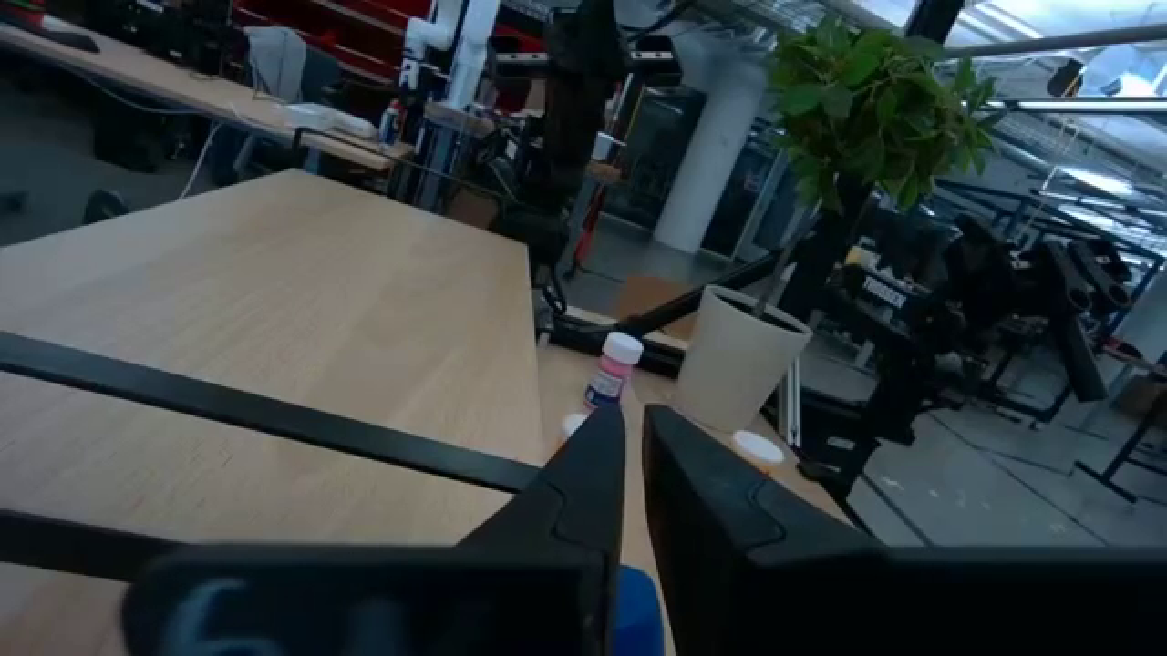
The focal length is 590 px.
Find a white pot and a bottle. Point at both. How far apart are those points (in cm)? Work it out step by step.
White pot: at (743, 347), depth ≈ 64.1 cm
Bottle: at (622, 345), depth ≈ 59.4 cm
Offset in the image plane ≈ 13.3 cm
Depth offset = 64.1 − 59.4 = 4.7 cm
Straight-line distance = √(offset in the image plane² + depth offset²) = √(13.3² + 4.7²) = 14.1 cm
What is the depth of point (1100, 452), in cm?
492.8
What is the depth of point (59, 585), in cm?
11.8
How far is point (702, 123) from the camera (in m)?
4.805
